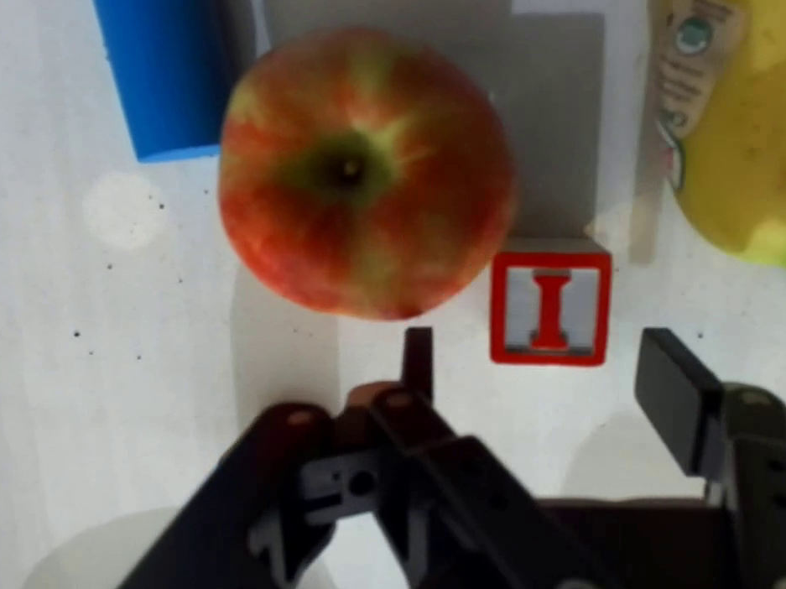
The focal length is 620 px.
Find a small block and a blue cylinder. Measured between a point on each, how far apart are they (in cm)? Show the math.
Small block: at (549, 311), depth ≈ 15.0 cm
Blue cylinder: at (162, 75), depth ≈ 15.5 cm
Gap in the image plane ≈ 11.3 cm
Depth gap = 15.5 - 15.0 = 0.5 cm
Distance = √(gap in the image plane² + depth gap²) = √(11.3² + 0.5²) = 11.3 cm
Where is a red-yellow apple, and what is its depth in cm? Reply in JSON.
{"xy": [367, 177], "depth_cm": 13.0}
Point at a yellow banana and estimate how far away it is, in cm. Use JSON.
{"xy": [762, 151], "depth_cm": 13.9}
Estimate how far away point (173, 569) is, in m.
0.081
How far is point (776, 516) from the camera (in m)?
0.084
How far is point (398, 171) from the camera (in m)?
0.127
